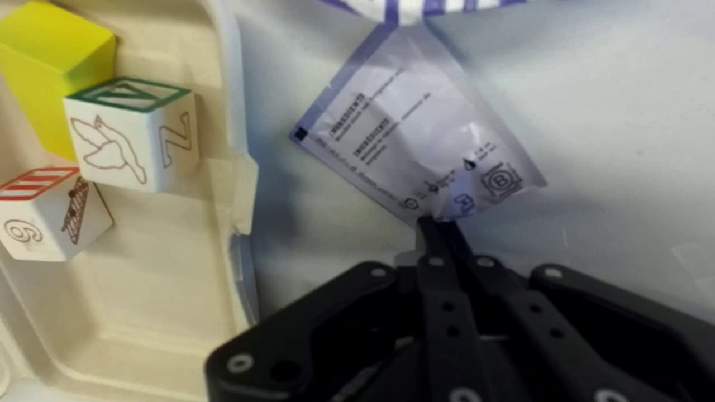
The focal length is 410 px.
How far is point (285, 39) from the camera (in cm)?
14.6
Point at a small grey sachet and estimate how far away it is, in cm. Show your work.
Location: (413, 128)
Endpoints: (341, 69), (503, 200)
Span in pixels = √((503 - 341)² + (200 - 69)²) = 208 px
Real span ≈ 7.8 cm
Depth = focal length × real span / span in pixels = 410 × 7.8 / 208 = 15.4 cm
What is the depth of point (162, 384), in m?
0.235
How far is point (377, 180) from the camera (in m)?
0.162
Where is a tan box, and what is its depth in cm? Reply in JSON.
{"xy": [151, 291], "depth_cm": 22.2}
